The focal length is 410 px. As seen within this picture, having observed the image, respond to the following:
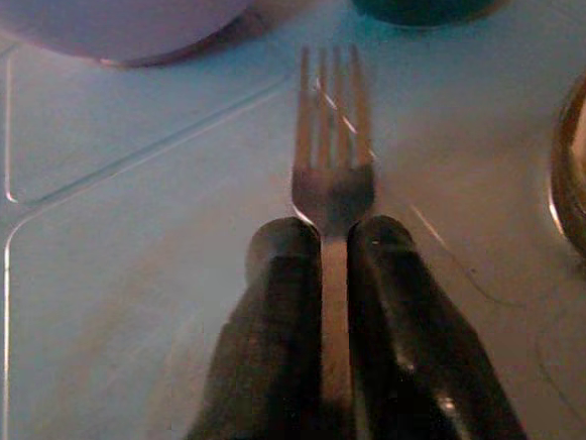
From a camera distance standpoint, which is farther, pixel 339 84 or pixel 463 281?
pixel 339 84

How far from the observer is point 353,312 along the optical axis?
8.2 cm

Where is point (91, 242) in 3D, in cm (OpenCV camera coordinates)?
(-6.0, 0.7, 12.3)

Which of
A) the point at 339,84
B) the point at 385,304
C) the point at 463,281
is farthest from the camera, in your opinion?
the point at 339,84

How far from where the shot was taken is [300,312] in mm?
65

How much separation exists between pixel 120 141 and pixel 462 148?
0.377ft

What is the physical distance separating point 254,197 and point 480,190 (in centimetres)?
6.3

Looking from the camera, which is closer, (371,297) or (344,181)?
(371,297)

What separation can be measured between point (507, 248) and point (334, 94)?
73 millimetres

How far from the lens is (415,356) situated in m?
0.058

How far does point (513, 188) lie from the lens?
4.21 inches

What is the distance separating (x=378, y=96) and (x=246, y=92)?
4.8 centimetres

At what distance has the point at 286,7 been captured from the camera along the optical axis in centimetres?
16.9

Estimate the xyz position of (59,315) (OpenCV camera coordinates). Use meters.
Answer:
(-0.062, 0.025, 0.110)

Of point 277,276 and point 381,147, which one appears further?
point 381,147

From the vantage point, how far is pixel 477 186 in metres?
0.110

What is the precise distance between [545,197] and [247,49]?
4.65 inches

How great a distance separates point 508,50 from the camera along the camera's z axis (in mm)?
136

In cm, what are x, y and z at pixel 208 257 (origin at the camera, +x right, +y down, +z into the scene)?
(-2.3, 1.0, 11.1)

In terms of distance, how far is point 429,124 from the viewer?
0.123 m

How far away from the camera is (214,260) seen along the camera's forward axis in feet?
0.362

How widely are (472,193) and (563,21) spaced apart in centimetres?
8.3

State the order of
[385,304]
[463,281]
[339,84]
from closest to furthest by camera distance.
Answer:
[385,304] → [463,281] → [339,84]
